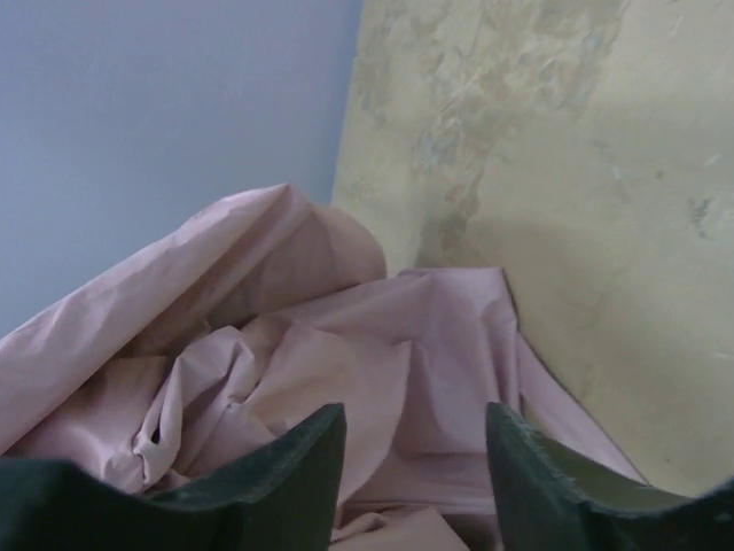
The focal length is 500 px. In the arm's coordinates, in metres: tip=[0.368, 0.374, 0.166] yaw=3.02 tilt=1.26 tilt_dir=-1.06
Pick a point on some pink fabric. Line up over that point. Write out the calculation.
Pink fabric: at (198, 307)
Going straight down, the gripper lands at: (710, 384)
Gap right in the picture ≈ -0.153 m
Gap up in the picture ≈ 0.039 m
Picture right, in the arm's axes = (cos(yaw), sin(yaw)) = (cos(3.02), sin(3.02)) = (-0.993, 0.121)
Picture up, in the arm's axes = (-sin(yaw), cos(yaw)) = (-0.121, -0.993)
Move = gap right × picture right + gap up × picture up = -0.153 × (-0.993, 0.121) + 0.039 × (-0.121, -0.993) = (0.147, -0.057) m
Target = tip + move = (0.368, 0.374) + (0.147, -0.057) = (0.515, 0.317) m
Distance to move = √(0.147² + (-0.057)²) = 0.158 m
Already lined up (within 0.02 m)? 0.158 ≥ 0.02, so no
